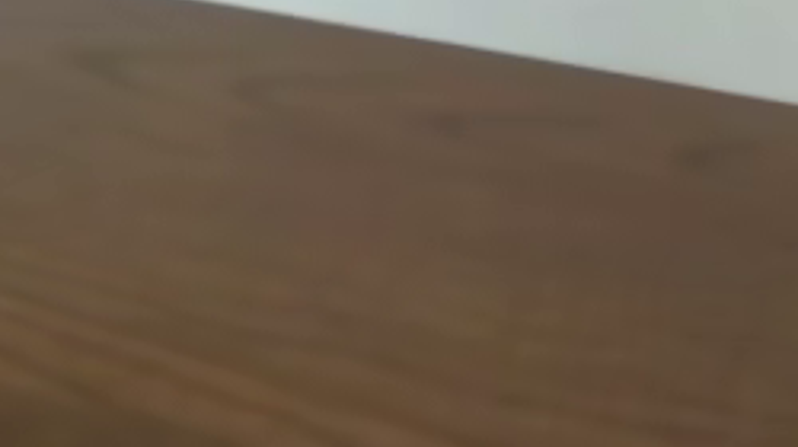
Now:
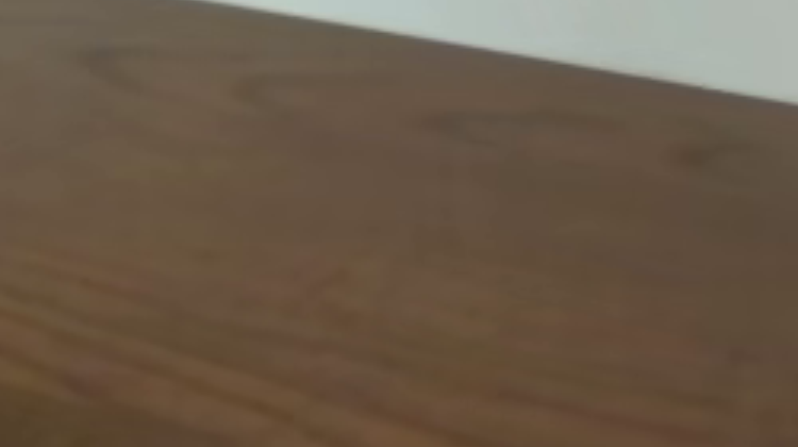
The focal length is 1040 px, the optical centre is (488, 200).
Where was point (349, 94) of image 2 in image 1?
[349, 95]
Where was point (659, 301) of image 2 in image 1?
[658, 303]
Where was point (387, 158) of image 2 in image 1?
[387, 159]
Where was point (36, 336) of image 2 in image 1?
[36, 338]
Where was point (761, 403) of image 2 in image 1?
[760, 405]
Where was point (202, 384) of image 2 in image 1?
[202, 386]
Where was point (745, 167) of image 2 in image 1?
[744, 168]
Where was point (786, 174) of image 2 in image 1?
[786, 174]
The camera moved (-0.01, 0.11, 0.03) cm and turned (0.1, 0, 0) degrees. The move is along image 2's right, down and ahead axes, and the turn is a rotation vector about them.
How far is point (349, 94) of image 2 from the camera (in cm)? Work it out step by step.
Match in image 1: (349, 95)
Lens distortion: small
Corrected for the turn = (349, 95) rotated by (-0.1, 0, 0) degrees = (349, 97)
Disparity in y = 97 - 94 = 3 px, too small to triangulate
Estimated depth ≈ 55.6 cm
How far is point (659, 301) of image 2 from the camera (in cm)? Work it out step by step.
Match in image 1: (658, 303)
Lens distortion: small
Corrected for the turn = (658, 303) rotated by (-0.1, 0, 0) degrees = (658, 305)
Disparity in y = 305 - 301 = 4 px, too small to triangulate
Estimated depth ≈ 42.2 cm
